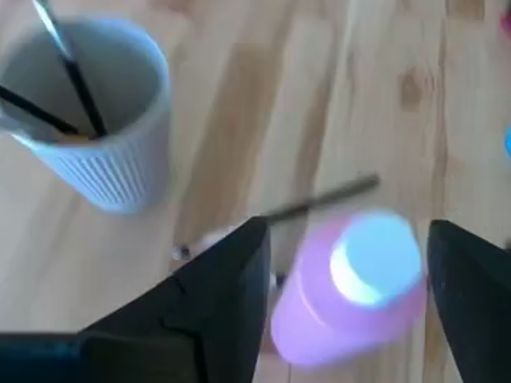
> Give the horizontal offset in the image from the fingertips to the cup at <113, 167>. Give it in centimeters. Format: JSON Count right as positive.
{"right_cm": -10.9}
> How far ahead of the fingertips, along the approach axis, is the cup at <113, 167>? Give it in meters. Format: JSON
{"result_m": 0.122}
